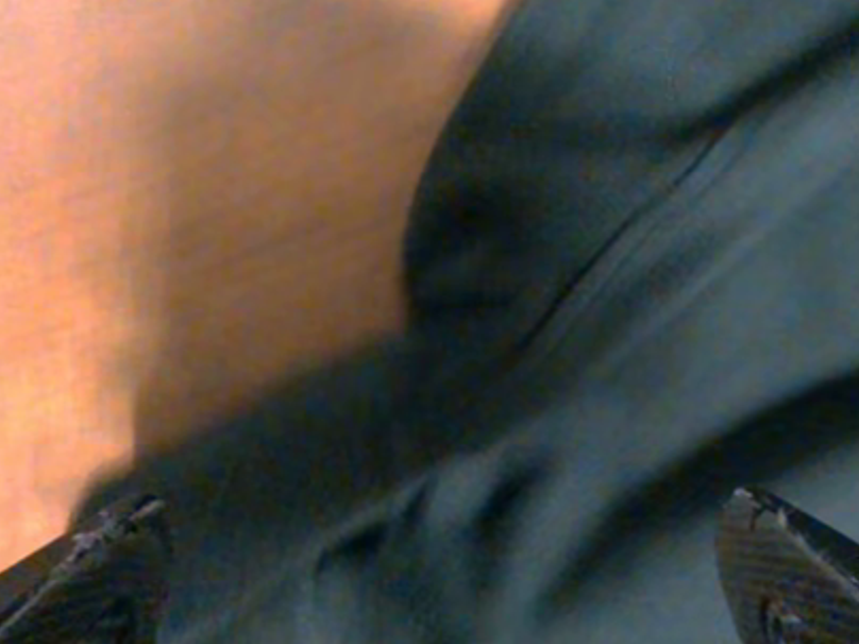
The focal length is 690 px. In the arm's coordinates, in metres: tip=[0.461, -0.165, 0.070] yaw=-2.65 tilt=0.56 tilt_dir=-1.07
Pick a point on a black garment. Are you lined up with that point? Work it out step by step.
Black garment: pixel (766, 249)
Going straight down, the gripper lands at: (445, 451)
Offset right in the image ≈ 0.083 m
Offset up in the image ≈ 0.052 m
Image right, in the arm's axes = (cos(yaw), sin(yaw)) = (cos(-2.65), sin(-2.65)) = (-0.882, -0.472)
Image up, in the arm's axes = (-sin(yaw), cos(yaw)) = (0.472, -0.882)
Move = offset right * image right + offset up * image up = 0.083 * (-0.882, -0.472) + 0.052 * (0.472, -0.882) = (-0.049, -0.085) m
Target = tip + move = (0.461, -0.165) + (-0.049, -0.085) = (0.412, -0.250) m
Length of the move = sqrt((-0.049)^2 + (-0.085)^2) = 0.098 m
Lined up (within 0.02 m)? 0.098 >= 0.02, so no
